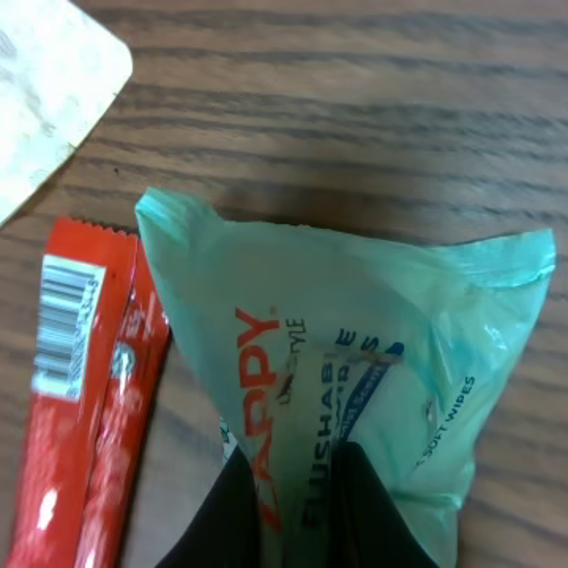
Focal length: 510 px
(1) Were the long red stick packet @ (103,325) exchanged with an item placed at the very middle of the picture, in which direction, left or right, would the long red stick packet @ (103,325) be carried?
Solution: right
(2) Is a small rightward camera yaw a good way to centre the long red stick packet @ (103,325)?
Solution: no
